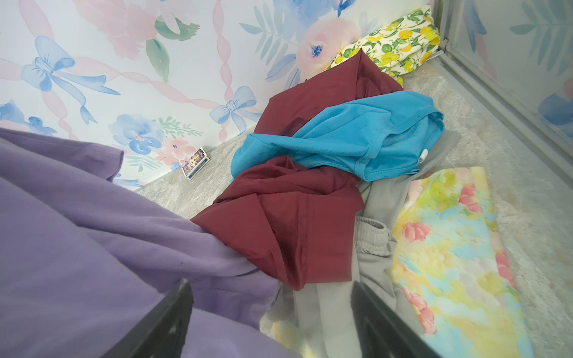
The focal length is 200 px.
Check if point (431, 325) is closer to camera than the small blue card box at (196, 163).
Answer: Yes
How far off is point (191, 47) from whoever took this picture, in meters? Number only.
Answer: 0.443
Checking: how far is the yellow-green lemon-print cloth at (400, 44) from my camera right now, in meters? Number only.
Answer: 0.397
Between the yellow-green lemon-print cloth at (400, 44) and the small blue card box at (196, 163), what's the distance, in meters? Number only.
Answer: 0.576
Let me know the depth of point (131, 179). Answer in meters. Number only.
Answer: 0.757
I need the actual distance from point (446, 335) to point (431, 325), not the on-screen one. Answer in meters. Number only.
Answer: 0.015
Range to point (351, 282), in meters? Number only.
Answer: 0.239
